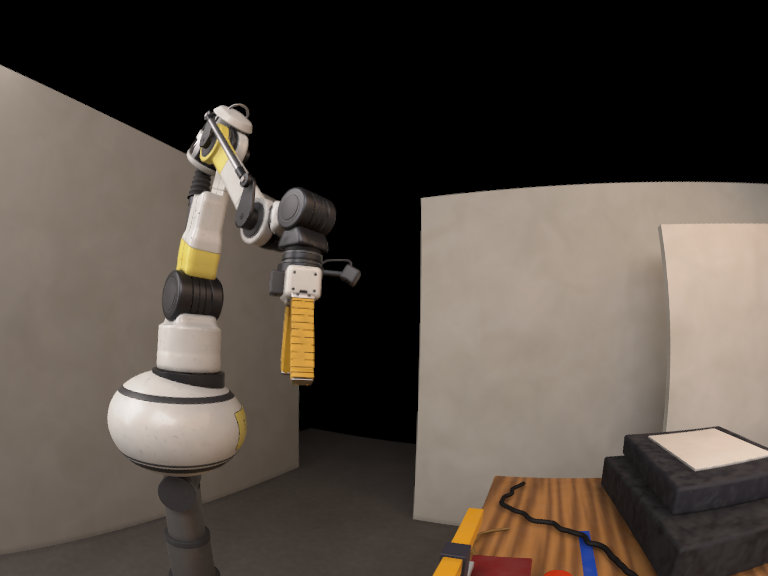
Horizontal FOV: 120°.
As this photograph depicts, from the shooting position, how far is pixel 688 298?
1.461 m

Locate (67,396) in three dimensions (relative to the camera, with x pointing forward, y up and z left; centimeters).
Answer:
(143.1, -60.2, 175.7)

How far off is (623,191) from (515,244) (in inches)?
34.52

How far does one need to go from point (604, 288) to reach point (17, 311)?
340.3 centimetres

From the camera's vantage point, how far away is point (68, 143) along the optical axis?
143.0 cm

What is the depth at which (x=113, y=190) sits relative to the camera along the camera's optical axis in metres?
1.761

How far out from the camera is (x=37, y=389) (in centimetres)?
126.3

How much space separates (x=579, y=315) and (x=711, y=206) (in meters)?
1.301

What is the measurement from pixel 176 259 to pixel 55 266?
898 millimetres

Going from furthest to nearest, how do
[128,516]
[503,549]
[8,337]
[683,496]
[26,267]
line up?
[128,516] > [26,267] > [8,337] > [503,549] > [683,496]

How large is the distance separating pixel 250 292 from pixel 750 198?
158.59 inches

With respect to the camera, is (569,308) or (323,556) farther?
(569,308)

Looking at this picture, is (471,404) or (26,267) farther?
(471,404)

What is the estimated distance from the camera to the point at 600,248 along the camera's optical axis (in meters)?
2.097

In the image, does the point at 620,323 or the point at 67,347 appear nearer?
the point at 67,347

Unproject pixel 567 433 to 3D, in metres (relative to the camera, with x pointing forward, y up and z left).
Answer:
(2.015, -0.932, -1.175)

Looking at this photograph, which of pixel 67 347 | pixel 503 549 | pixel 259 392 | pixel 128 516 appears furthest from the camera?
pixel 259 392

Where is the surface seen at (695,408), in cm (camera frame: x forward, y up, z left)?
(135.5, -63.2, -163.5)

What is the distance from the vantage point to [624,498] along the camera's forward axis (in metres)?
0.808

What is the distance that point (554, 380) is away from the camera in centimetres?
210.9

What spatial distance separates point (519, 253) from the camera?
232.0 centimetres

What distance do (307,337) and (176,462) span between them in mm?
419

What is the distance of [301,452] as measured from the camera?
3.857 m
